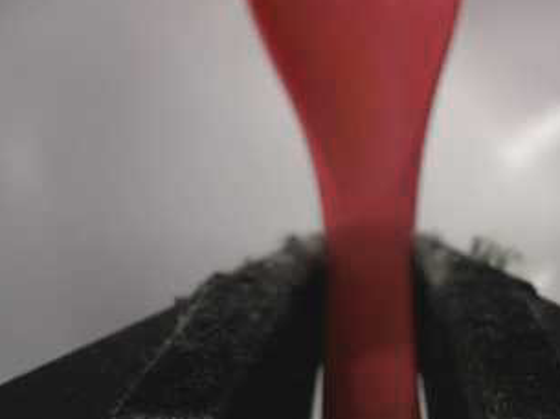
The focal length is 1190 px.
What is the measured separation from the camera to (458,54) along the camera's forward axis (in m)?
0.228

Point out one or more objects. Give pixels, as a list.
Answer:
- spoon (357,33)

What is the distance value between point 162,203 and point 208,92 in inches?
0.89

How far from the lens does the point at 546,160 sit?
227 mm

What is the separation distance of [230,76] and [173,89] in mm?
11

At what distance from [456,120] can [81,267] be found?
7.6 cm

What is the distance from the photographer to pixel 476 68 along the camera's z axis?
8.98 inches

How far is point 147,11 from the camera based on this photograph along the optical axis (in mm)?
219

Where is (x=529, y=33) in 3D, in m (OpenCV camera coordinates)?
(0.047, -0.033, 0.223)

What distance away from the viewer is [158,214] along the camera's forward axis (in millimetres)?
229

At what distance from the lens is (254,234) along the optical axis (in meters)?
0.237

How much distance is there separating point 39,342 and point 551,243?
0.096 metres

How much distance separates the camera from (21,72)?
0.207m

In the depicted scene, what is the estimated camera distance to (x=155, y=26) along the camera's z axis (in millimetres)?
221

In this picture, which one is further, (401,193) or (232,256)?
(232,256)

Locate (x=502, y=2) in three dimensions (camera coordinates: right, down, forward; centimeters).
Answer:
(4.2, -3.9, 22.3)

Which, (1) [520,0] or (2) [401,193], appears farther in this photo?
(1) [520,0]
